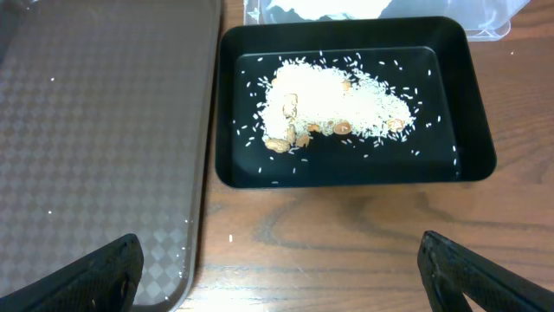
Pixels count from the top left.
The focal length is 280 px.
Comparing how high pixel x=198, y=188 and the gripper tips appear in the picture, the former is higher.
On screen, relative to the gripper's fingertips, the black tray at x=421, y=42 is higher.
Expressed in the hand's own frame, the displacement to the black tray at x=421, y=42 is 6.9 inches right, 2.1 inches up and 11.4 inches forward.
